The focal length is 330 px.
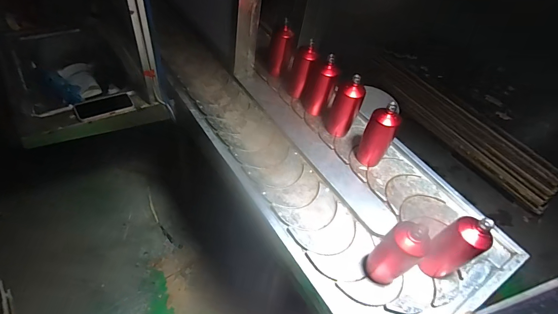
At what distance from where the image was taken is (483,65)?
76.92 inches

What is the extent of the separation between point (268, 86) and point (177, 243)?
813 mm

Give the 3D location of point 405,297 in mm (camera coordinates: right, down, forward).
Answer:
(284, 318, 745)

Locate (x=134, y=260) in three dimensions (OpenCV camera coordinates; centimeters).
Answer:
(-61.7, 44.3, 135.0)

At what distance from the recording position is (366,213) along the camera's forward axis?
87.4 cm

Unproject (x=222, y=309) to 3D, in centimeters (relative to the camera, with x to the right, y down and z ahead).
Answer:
(-23.8, 64.2, 134.4)

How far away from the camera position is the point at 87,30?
1.21m

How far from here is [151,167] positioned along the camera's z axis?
1529mm

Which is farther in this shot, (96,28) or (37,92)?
(96,28)

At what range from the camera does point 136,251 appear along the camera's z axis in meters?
1.38

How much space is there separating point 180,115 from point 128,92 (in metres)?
0.35

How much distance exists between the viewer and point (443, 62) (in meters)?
1.95

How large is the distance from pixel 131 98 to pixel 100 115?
0.12 m

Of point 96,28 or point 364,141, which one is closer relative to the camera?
point 364,141

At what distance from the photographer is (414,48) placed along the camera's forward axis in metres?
2.02

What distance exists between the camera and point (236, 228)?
142.7cm

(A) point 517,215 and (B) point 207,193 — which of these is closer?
(B) point 207,193

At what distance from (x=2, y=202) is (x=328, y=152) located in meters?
1.39

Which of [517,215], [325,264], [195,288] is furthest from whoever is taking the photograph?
[517,215]

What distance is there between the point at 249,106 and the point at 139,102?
363mm

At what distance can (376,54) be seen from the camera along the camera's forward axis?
2.16 meters

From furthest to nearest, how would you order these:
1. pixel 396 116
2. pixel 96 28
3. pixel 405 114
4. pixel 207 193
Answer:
pixel 405 114, pixel 207 193, pixel 96 28, pixel 396 116

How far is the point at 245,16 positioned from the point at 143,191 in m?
0.94
